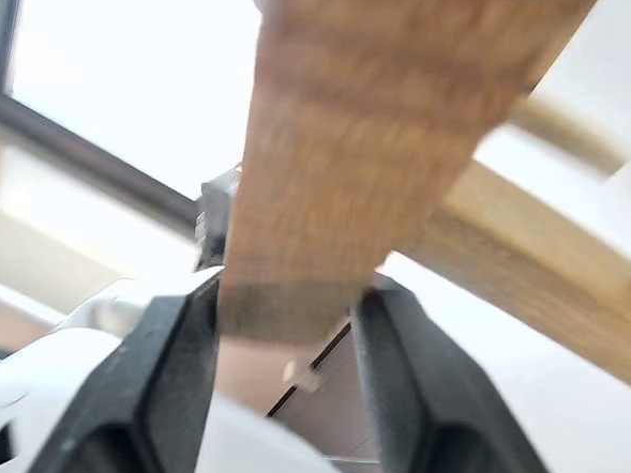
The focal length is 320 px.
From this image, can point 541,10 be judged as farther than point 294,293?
No

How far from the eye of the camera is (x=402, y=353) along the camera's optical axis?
0.064m

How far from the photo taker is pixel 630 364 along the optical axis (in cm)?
10.9

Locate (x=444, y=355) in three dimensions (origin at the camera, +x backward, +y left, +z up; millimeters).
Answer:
(-63, -25, -23)

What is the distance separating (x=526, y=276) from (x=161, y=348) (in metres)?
0.097

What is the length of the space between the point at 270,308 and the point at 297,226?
0.082 ft

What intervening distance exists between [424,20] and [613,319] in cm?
10.8

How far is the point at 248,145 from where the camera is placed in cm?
6.2

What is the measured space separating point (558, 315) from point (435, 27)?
0.309 feet

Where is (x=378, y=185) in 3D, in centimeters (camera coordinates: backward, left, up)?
(-6.6, -1.2, 1.0)

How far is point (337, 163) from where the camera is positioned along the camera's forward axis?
0.063 metres

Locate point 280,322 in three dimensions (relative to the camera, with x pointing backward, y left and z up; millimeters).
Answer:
(-85, 10, -23)

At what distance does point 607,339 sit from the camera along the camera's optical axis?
10.5cm

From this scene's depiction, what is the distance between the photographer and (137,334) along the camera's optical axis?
0.064 meters

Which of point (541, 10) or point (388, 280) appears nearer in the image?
point (541, 10)

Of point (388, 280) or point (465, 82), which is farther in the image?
point (388, 280)

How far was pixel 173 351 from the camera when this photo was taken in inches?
2.42

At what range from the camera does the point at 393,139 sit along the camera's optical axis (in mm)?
60

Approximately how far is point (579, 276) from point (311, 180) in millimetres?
88

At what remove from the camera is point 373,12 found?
4.8cm
